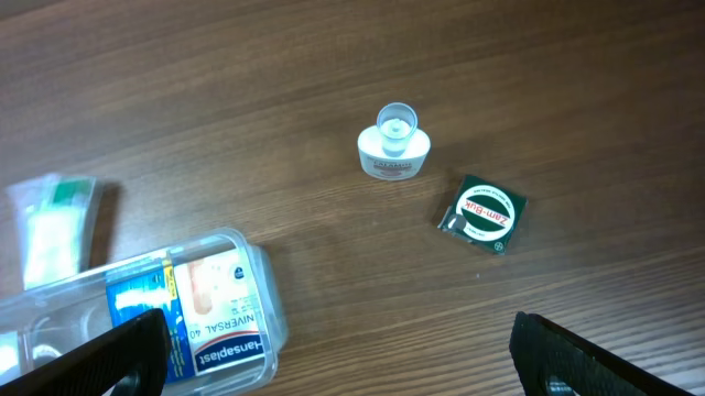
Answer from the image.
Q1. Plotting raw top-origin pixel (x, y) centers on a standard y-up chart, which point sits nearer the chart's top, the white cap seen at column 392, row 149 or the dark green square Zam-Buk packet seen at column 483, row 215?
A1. The dark green square Zam-Buk packet.

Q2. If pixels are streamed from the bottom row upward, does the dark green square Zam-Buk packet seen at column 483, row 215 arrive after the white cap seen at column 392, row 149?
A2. No.

